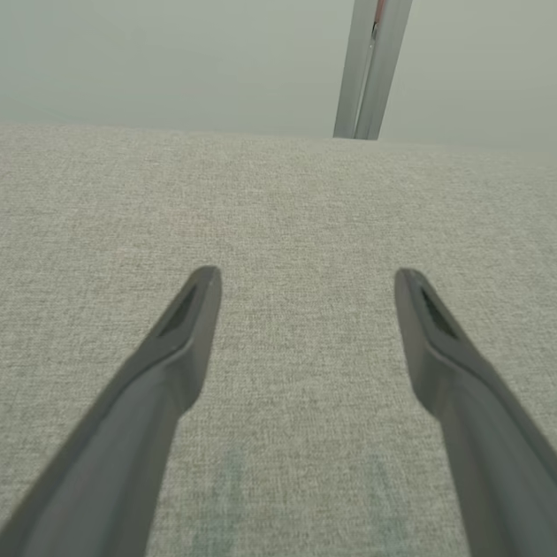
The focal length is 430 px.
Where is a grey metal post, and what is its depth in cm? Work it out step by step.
Location: (374, 42)
Opposite edges: (348, 40), (400, 49)
Size in pixels = √((400 − 348)² + (49 − 40)²) = 53 px
Actual size ≈ 7.6 cm
Distance = focal length × actual size ÷ size in pixels = 430 × 7.6 ÷ 53 = 61.7 cm
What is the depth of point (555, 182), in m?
0.34
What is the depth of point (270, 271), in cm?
21.4
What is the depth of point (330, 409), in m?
0.16
